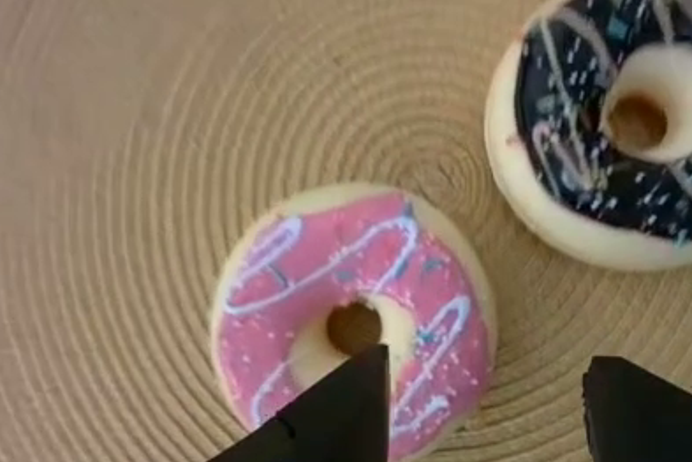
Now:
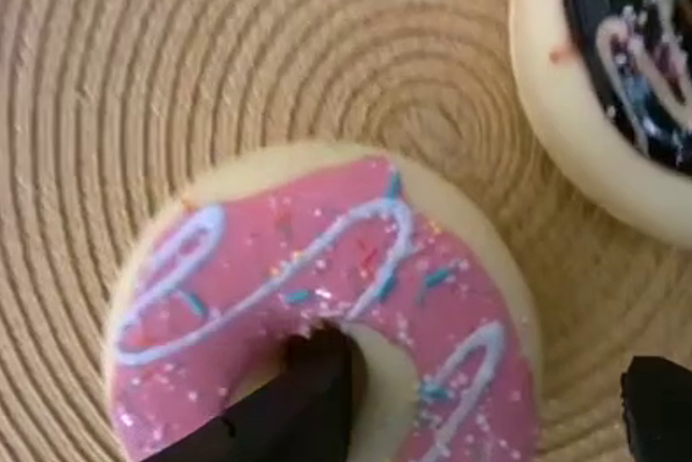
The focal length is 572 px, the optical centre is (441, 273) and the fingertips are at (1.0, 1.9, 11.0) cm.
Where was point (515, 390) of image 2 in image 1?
[476, 339]
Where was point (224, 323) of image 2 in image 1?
[296, 290]
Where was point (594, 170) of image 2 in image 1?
[530, 210]
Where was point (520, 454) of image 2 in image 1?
[477, 381]
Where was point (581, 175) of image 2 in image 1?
[523, 213]
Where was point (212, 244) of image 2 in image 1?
[293, 240]
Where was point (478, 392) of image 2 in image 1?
[452, 338]
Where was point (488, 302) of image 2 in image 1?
[461, 283]
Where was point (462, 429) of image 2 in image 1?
[441, 361]
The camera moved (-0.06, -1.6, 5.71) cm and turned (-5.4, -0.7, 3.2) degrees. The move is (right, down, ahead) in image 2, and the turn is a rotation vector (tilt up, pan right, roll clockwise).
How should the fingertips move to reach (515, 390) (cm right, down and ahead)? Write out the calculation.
In image 1: (476, 339)
Lens distortion: small
Corrected for the turn = (476, 339) rotated by (5.4, 0.7, -3.2) degrees = (485, 283)
Parallax in y = 283 - 390 = -107 px
Pixels from centre = 283 - 273 = 10 px
Depth = (focal length · move down - pixels from centre · move ahead) / parallax = (572 · (-1.6) - 10 · 5.71) / (-107) = (-915.2 - 57.1) / (-107) = -972.3 / (-107) = 9.1 cm
Right of the camera = (x - centre x) · depth / focal length = (515 - 441) · 9.1 / 572 = 1.2 cm
Down from the camera = (y - centre y) · depth / focal length = (390 - 273) · 9.1 / 572 = 1.9 cm
Offset = (right, down, depth) - fingertips = (1.2, 1.9, 9.1) - (1.0, 1.9, 11.0) = (0.2, 0.0, -1.9) cm
Between the fingers? yes
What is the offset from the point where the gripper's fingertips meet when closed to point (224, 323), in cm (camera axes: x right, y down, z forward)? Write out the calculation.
In image 1: (296, 290)
Lens distortion: small
Corrected for the turn = (296, 290) rotated by (5.4, 0.7, -3.2) degrees = (303, 244)
Parallax in x = 303 - 224 = 79 px
Pixels from centre = 303 - 441 = -138 px
Depth = (focal length · move right - pixels from centre · move ahead) / parallax = (572 · (-0.06) - (-138) · 5.71) / 79 = (-34.32 - (-787.98)) / 79 = 753.66 / 79 = 9.5 cm
Right of the camera = (x - centre x) · depth / focal length = (224 - 441) · 9.5 / 572 = -3.6 cm
Down from the camera = (y - centre y) · depth / focal length = (323 - 273) · 9.5 / 572 = 0.8 cm
Offset = (right, down, depth) - fingertips = (-3.6, 0.8, 9.5) - (1.0, 1.9, 11.0) = (-4.6, -1.1, -1.5) cm
Between the fingers? maybe
